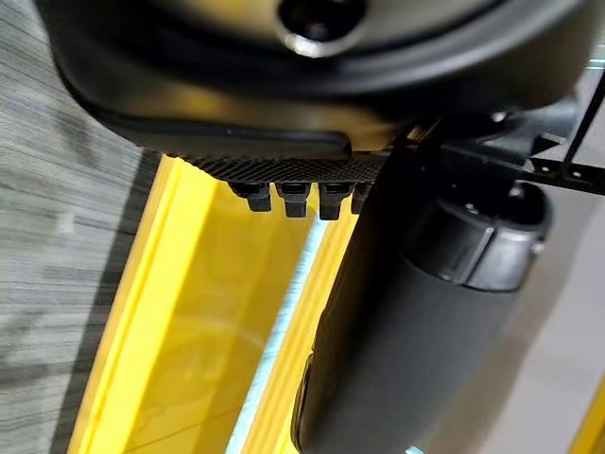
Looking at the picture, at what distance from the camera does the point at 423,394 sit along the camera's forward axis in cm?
6.8

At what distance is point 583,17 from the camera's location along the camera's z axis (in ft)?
0.135

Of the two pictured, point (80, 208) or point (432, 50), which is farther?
point (80, 208)

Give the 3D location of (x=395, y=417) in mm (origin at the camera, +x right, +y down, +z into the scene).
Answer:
(21, 45, 73)

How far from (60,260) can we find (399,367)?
0.775m

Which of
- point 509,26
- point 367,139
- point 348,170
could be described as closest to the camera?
point 509,26

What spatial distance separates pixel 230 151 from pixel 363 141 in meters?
0.030

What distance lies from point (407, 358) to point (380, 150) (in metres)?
0.047

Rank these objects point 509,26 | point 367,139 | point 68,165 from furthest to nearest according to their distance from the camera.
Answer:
point 68,165 > point 367,139 > point 509,26

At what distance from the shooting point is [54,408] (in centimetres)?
64.5

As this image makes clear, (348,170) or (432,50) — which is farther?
(348,170)

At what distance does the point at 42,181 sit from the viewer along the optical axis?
21.91 inches

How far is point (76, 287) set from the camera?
63.9cm

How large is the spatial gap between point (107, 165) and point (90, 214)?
0.111 meters

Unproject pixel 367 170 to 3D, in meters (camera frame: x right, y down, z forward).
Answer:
(0.015, -0.019, 0.081)

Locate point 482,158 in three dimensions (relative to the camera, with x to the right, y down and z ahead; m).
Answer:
(0.030, -0.015, 0.051)

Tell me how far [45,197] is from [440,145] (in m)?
0.758

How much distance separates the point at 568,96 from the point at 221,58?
0.057 metres

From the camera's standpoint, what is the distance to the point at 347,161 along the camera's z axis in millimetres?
72

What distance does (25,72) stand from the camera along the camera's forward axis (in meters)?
0.498

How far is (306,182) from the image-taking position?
0.327ft

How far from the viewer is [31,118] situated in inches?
20.73
